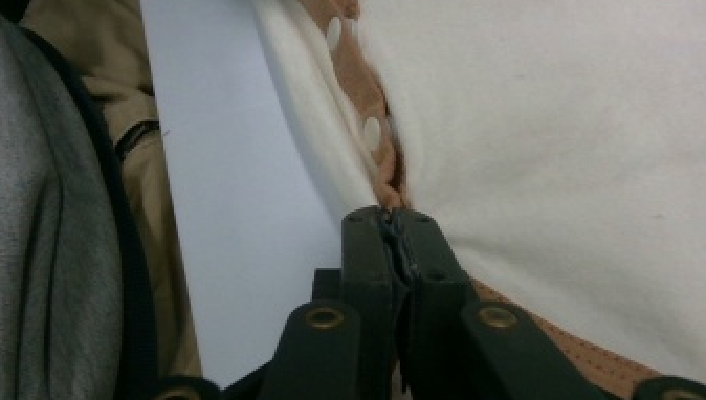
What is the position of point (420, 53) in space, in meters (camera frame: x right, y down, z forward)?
(0.018, -0.040, 0.126)

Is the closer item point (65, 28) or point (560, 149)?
point (560, 149)

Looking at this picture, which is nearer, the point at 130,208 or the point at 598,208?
the point at 598,208

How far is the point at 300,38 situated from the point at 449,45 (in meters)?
0.042

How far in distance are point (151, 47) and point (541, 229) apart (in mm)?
130

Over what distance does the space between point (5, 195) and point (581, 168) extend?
0.522 ft

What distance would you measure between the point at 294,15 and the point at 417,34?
0.127 feet

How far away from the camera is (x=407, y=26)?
0.430 feet

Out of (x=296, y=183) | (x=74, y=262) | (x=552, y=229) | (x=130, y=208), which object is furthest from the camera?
(x=130, y=208)

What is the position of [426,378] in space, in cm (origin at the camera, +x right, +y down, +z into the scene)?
(1.2, 2.9, 7.4)

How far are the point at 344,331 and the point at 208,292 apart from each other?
67 millimetres

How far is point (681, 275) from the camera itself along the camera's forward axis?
0.306 ft

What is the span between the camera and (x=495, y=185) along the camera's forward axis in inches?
4.11

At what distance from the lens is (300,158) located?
0.424 ft

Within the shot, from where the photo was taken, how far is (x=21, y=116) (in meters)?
0.152

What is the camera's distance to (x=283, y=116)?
13.4 centimetres

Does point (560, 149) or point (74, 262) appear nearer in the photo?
point (560, 149)

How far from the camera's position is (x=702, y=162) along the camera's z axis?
0.379 feet

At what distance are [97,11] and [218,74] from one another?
157mm

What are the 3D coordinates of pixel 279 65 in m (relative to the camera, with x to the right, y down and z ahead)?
(-0.022, -0.040, 0.137)

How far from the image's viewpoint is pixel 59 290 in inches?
5.86

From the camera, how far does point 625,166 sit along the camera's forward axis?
103 millimetres

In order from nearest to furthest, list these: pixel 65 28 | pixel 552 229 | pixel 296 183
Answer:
pixel 552 229, pixel 296 183, pixel 65 28
